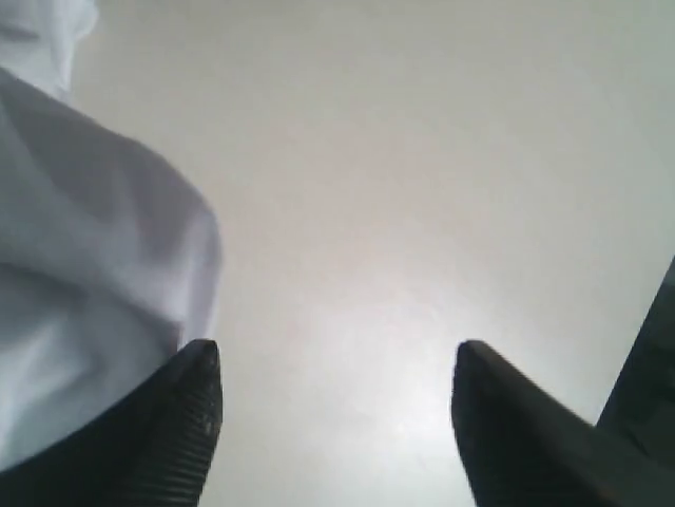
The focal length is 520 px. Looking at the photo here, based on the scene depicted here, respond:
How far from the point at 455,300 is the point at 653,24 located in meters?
0.304

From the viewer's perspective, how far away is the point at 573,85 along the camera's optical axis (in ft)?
1.357

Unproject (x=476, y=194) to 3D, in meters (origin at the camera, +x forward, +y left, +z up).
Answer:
(0.382, -0.103, 0.029)

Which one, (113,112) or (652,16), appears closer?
(113,112)

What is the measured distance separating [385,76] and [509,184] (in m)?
0.140

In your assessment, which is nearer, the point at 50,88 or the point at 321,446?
the point at 50,88

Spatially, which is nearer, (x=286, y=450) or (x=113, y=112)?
(x=113, y=112)

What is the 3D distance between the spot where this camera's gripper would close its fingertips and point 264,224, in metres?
0.188

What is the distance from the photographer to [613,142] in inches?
17.89

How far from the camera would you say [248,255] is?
29.7cm

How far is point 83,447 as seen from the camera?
74 mm

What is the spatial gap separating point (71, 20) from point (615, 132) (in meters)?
0.422

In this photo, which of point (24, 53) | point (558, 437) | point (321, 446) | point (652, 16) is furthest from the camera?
point (652, 16)

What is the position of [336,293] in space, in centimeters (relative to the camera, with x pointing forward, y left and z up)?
(33.4, -0.1, -3.8)

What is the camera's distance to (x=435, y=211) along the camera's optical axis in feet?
1.193

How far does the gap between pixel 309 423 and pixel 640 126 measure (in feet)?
1.272

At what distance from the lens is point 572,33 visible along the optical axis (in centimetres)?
40.2

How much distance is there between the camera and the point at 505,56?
1.216 feet

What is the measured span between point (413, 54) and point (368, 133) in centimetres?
5.9

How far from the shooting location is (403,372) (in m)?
0.376

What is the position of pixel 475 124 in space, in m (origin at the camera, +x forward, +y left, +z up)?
(0.368, -0.098, 0.077)

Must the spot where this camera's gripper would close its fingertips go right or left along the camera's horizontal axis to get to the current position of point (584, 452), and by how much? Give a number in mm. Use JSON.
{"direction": "right", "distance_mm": 36}

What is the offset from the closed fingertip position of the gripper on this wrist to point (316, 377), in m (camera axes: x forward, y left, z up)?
(0.217, 0.012, -0.061)

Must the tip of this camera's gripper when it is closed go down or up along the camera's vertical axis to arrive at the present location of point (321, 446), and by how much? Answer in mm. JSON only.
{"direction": "down", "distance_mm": 110}

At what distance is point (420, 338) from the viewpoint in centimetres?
37.9

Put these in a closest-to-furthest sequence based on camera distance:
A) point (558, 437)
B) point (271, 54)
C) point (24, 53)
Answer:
point (558, 437) → point (24, 53) → point (271, 54)

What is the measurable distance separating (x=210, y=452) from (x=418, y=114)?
27.3cm
